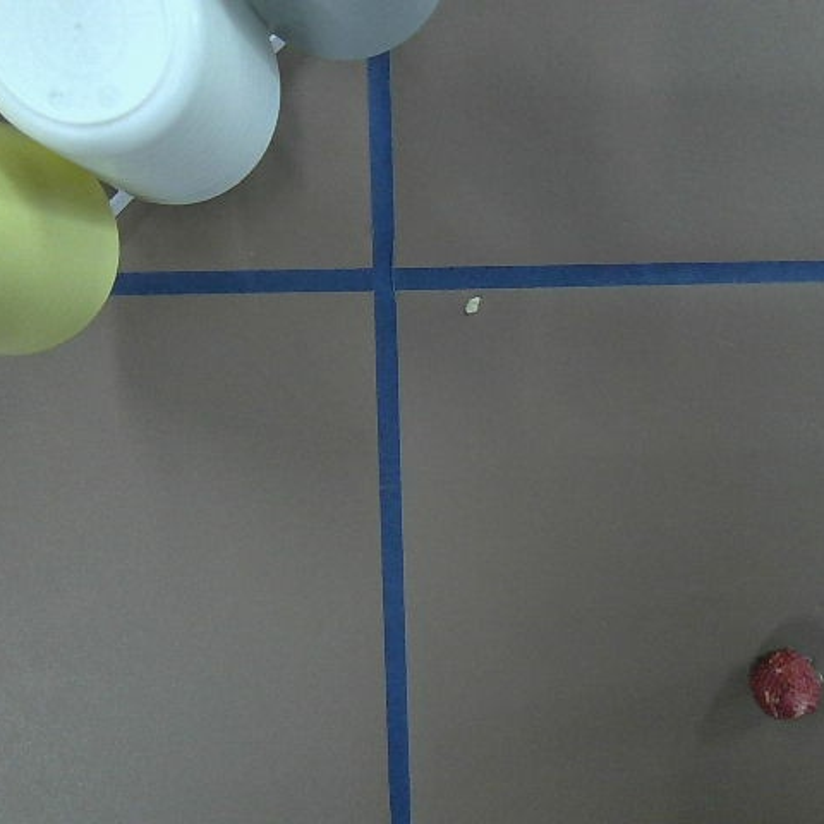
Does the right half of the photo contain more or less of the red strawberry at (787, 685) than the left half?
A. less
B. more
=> B.
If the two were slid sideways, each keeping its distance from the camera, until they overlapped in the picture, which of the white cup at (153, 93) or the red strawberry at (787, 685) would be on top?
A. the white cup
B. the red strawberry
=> A.
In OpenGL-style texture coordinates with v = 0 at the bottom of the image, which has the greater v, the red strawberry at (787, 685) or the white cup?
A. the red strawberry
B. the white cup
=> B.
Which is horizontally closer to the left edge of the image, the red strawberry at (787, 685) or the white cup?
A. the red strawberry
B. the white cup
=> B.
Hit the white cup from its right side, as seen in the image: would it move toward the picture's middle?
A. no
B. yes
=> A.
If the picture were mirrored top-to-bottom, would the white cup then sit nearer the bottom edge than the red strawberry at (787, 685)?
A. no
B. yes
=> B.
